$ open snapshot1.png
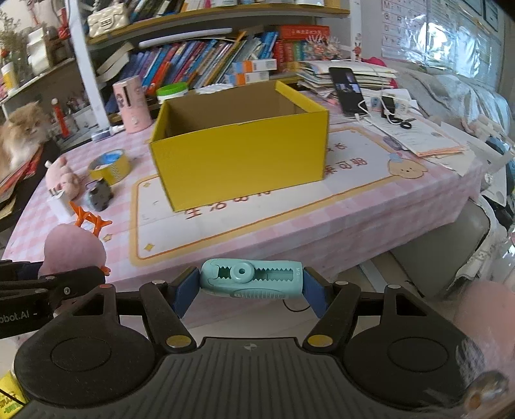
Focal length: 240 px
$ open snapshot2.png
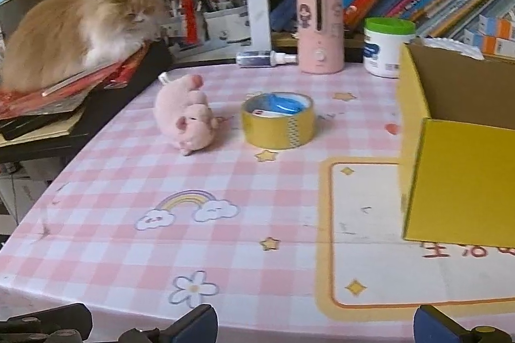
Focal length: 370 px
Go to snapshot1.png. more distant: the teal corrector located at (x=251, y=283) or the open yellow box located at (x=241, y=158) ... the open yellow box
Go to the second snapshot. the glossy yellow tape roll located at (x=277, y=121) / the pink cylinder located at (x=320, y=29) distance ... 27.1 centimetres
